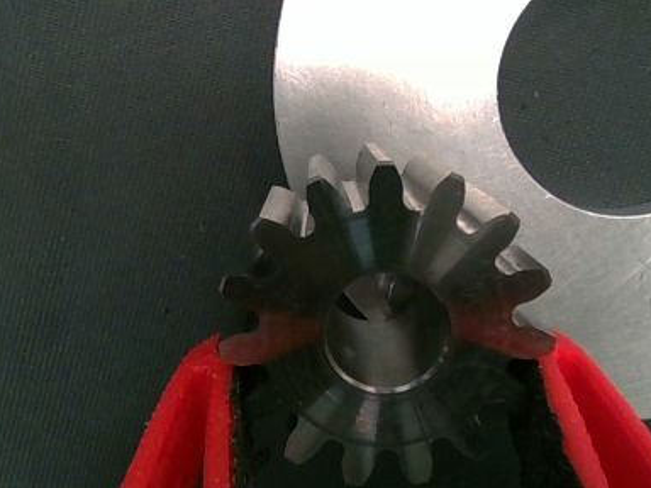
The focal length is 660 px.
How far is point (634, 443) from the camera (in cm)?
7.0
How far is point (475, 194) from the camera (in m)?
0.08
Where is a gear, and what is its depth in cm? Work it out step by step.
Pixel: (389, 370)
Edge pixels: (252, 226), (490, 403)
Span in the image = sqrt((490 - 252)**2 + (403 - 226)**2) = 297 px
True span ~ 3.8 cm
Depth = focal length * true span / span in the image = 660 * 3.8 / 297 = 8.4 cm
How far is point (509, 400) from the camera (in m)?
0.08
